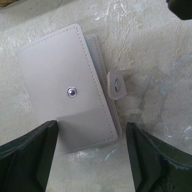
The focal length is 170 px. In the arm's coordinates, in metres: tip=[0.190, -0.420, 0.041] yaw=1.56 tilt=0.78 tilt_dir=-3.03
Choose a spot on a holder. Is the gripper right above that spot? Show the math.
Holder: pixel (66, 86)
Where the gripper would land: (91, 125)
Error right in the image ~ -0.021 m
Error up in the image ~ 0.034 m
Image right, in the arm's axes = (cos(yaw), sin(yaw)) = (cos(1.56), sin(1.56)) = (0.011, 1.000)
Image up, in the arm's axes = (-sin(yaw), cos(yaw)) = (-1.000, 0.011)
Move = error right * image right + error up * image up = -0.021 * (0.011, 1.000) + 0.034 * (-1.000, 0.011) = (-0.034, -0.021) m
Target = tip + move = (0.190, -0.420) + (-0.034, -0.021) = (0.156, -0.441) m
Length of the move = sqrt((-0.034)**2 + (-0.021)**2) = 0.040 m
Lined up (within 0.02 m)? 0.040 >= 0.02, so no
